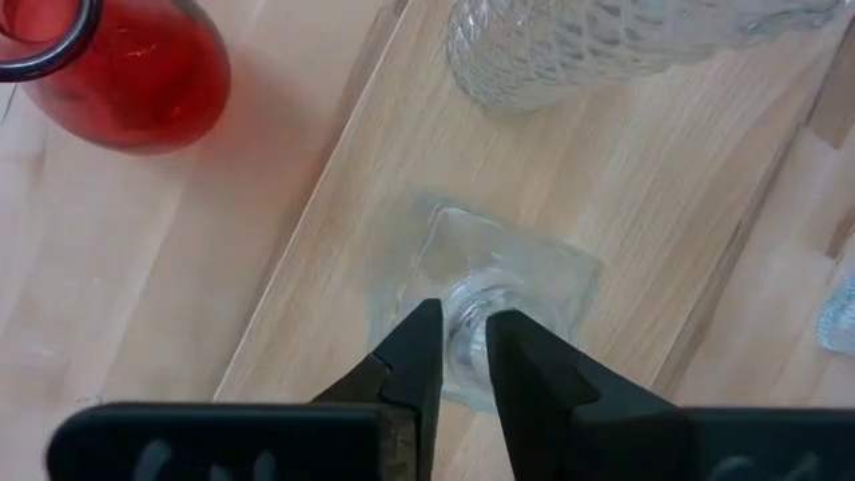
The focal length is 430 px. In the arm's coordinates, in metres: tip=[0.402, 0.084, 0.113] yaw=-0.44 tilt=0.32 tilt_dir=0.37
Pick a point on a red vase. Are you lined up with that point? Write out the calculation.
Red vase: at (135, 95)
Spot straight below the gripper: (414, 268)
Error right in the picture: about -0.095 m
Error up in the picture: about 0.064 m
Picture right, in the arm's axes = (cos(yaw), sin(yaw)) = (cos(-0.44), sin(-0.44)) = (0.905, -0.426)
Picture up, in the arm's axes = (-sin(yaw), cos(yaw)) = (0.426, 0.905)
Move = error right * picture right + error up * picture up = -0.095 * (0.905, -0.426) + 0.064 * (0.426, 0.905) = (-0.059, 0.098) m
Target = tip + move = (0.402, 0.084) + (-0.059, 0.098) = (0.343, 0.182) m
Length of the move = sqrt((-0.059)^2 + 0.098^2) = 0.114 m
Lined up (within 0.02 m)? 0.114 >= 0.02, so no
